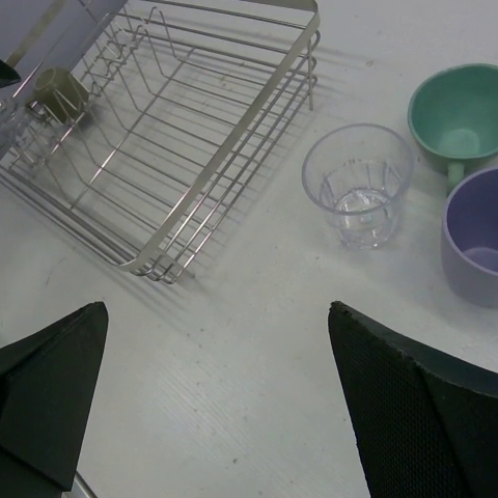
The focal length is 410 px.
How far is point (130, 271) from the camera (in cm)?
34.3
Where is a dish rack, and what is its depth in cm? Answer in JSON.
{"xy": [195, 85], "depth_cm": 54.5}
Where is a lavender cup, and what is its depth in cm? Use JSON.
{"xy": [493, 217], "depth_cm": 29.7}
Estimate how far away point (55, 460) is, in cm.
10.4
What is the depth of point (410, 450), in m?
0.085
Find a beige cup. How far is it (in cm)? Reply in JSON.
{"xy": [59, 92], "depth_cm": 54.9}
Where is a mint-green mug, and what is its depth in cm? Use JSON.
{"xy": [467, 111], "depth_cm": 36.3}
